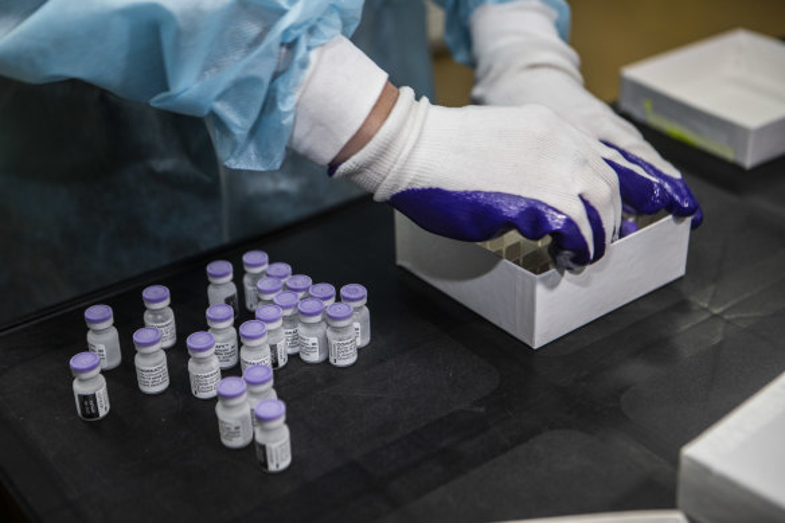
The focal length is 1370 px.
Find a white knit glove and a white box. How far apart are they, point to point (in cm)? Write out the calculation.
White knit glove: pixel (465, 162), depth ≈ 77.1 cm
White box: pixel (549, 288), depth ≈ 77.0 cm
Offset across the image ≈ 8.5 cm
Depth offset = 77.1 − 77.0 = 0.1 cm
Total distance = √(offset across the image² + depth offset²) = √(8.5² + 0.1²) = 8.5 cm
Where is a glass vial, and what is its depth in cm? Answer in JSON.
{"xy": [272, 436], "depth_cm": 69.5}
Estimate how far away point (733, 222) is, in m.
0.904
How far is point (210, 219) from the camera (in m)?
0.927
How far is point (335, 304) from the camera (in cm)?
77.6
